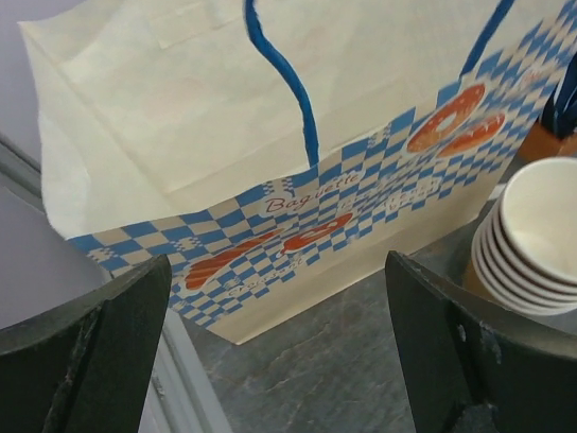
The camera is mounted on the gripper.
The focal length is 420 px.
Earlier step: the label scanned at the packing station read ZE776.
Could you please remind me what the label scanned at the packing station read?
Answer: The label scanned at the packing station read ZE776.
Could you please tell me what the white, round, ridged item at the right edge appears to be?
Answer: It appears to be a stack of white bowls or cups.
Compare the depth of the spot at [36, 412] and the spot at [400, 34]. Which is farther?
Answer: The spot at [400, 34]
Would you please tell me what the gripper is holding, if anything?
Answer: Nothing that can be seen
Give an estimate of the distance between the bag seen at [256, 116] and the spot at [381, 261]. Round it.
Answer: Approx. 0.18 meters
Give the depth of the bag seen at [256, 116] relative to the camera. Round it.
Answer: Approx. 0.38 meters
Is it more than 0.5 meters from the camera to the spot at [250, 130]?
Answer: No
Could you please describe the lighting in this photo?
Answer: The lighting is fairly dim, with the lower part of the view looking darker than the top.
